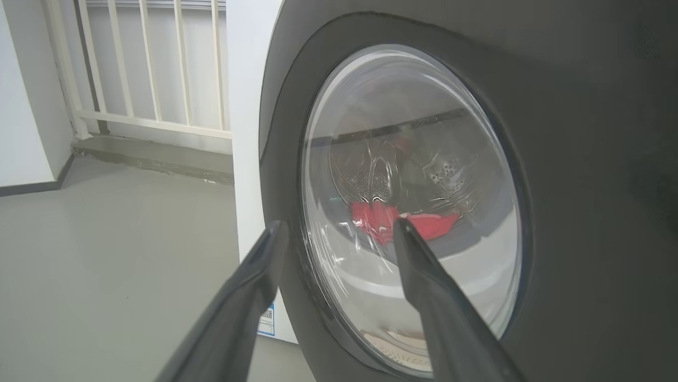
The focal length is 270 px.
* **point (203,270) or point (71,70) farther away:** Point (71,70).
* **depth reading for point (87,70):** 112.3 cm.
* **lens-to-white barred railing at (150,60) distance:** 106.6 cm.
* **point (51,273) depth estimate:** 73.8 cm.
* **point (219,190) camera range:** 125.7 cm.
